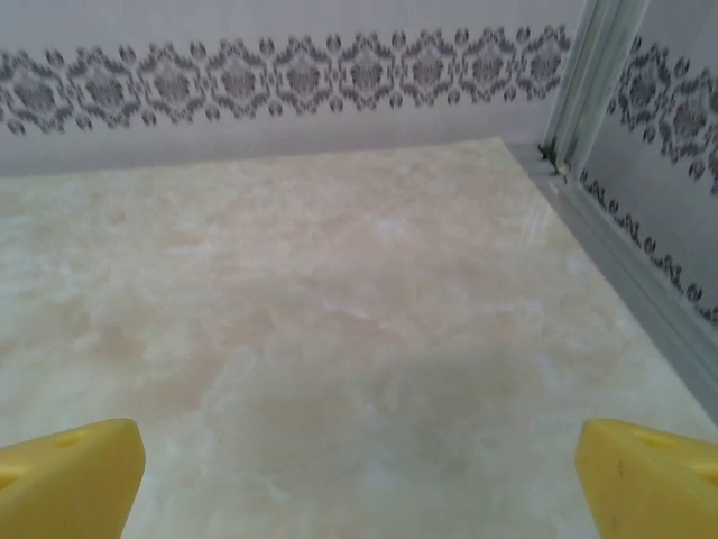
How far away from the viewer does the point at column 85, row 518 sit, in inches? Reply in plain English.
Measured from the camera, the point at column 85, row 518 is 3.0 inches away.
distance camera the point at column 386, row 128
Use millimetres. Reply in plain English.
From the viewpoint of this photo, the point at column 386, row 128 is 434 millimetres away.
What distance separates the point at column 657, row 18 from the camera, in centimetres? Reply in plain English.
The distance from the camera to the point at column 657, row 18 is 36.1 centimetres.
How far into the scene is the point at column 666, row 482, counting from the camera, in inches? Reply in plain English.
Looking through the camera, the point at column 666, row 482 is about 2.7 inches away.
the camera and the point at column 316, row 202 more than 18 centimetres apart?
yes
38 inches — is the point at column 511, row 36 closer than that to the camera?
yes
